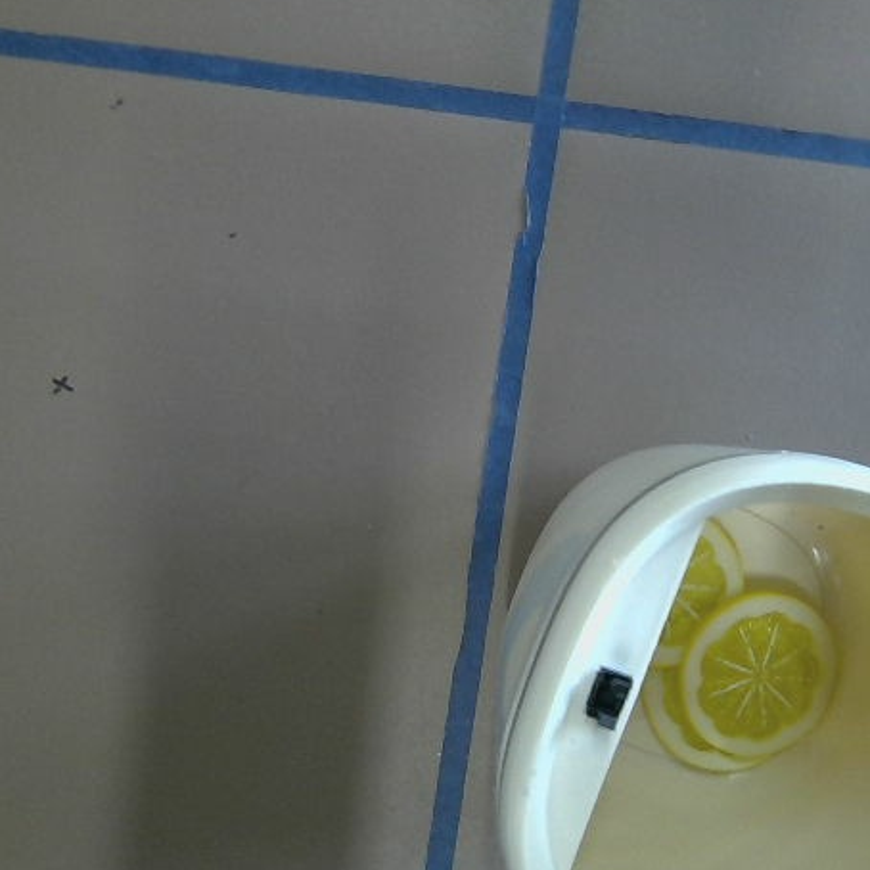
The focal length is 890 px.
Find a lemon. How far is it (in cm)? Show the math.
Pixel: (757, 675)
Opposite edges: (757, 593), (757, 757)
Size in the image = 757 - 593 = 164 px
True size: about 6.1 cm
Depth = focal length * true size / size in the image = 890 * 6.1 / 164 = 33.1 cm
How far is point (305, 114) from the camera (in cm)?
32.8
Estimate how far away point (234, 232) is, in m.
0.330
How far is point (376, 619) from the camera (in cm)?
33.3
